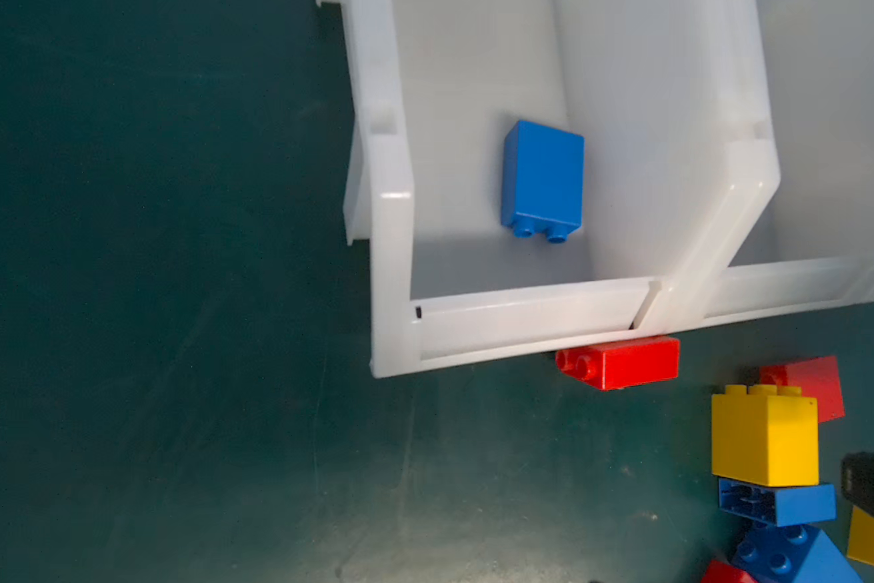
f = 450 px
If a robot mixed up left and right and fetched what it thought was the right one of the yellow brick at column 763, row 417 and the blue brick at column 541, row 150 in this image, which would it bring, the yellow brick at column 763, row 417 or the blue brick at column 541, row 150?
the blue brick

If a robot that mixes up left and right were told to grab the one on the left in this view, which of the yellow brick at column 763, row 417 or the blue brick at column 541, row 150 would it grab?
the yellow brick

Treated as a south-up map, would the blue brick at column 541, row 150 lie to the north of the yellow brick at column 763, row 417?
no

